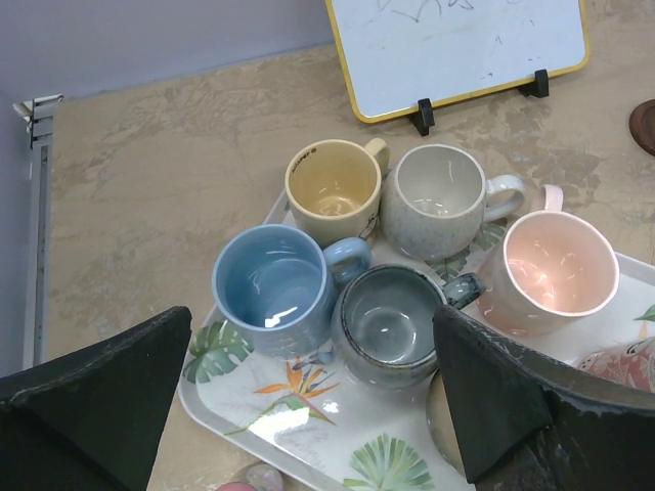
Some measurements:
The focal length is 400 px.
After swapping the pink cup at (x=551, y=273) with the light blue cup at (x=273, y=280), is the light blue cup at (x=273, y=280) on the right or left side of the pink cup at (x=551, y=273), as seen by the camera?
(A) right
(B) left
A
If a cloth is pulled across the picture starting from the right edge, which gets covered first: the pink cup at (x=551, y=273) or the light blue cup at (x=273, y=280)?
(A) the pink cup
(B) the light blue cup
A
